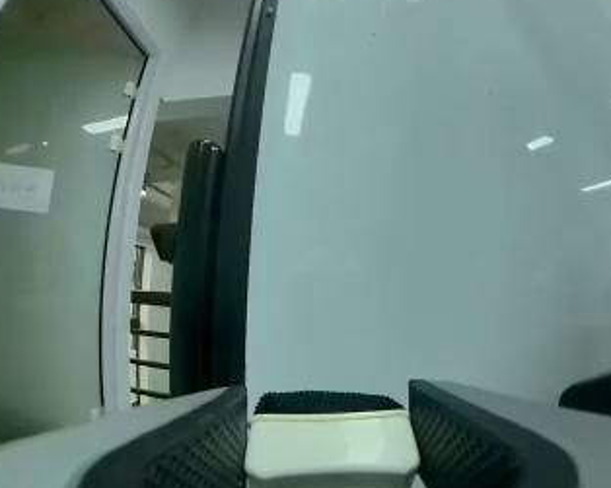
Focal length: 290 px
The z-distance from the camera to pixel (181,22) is 1.51 m.
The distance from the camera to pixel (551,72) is 0.19 m.
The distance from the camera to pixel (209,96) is 1.55 m.
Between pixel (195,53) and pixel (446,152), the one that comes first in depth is pixel (446,152).
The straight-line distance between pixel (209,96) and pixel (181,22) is 0.58 m.
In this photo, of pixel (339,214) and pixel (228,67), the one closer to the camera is pixel (339,214).
